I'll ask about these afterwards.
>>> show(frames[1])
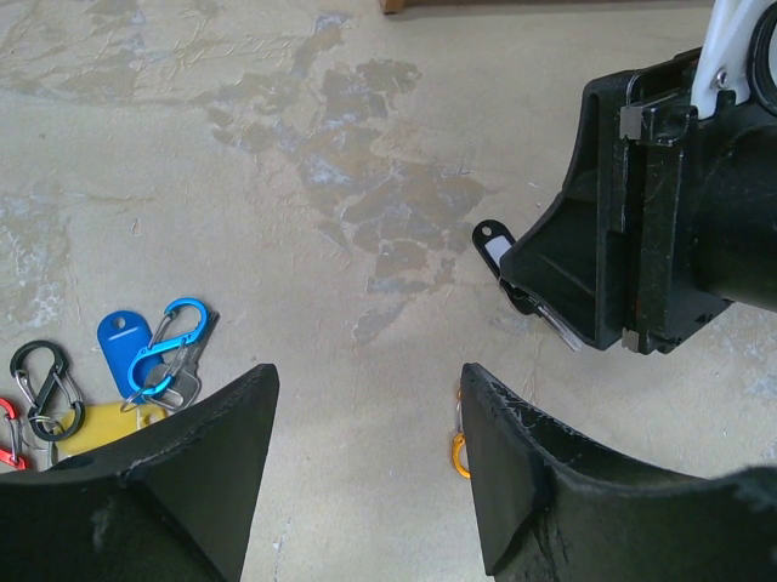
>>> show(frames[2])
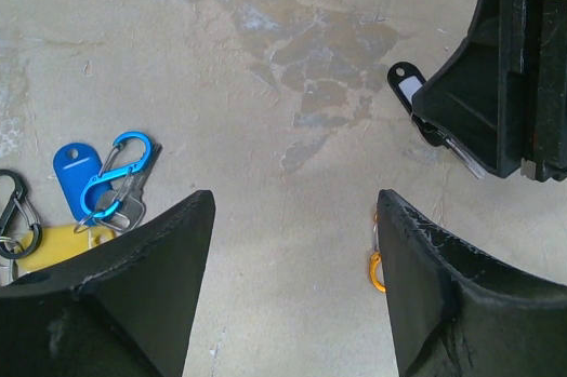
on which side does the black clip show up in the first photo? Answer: Left.
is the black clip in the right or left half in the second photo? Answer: Left.
